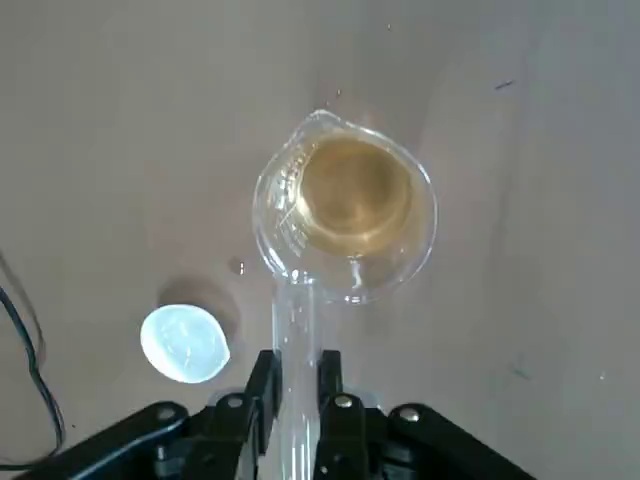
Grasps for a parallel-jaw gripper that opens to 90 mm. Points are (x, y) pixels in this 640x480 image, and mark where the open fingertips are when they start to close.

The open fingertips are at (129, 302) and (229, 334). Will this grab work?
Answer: No

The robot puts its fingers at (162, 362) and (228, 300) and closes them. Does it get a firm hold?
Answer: Yes

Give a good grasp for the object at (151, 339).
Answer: [[144, 300], [239, 363]]

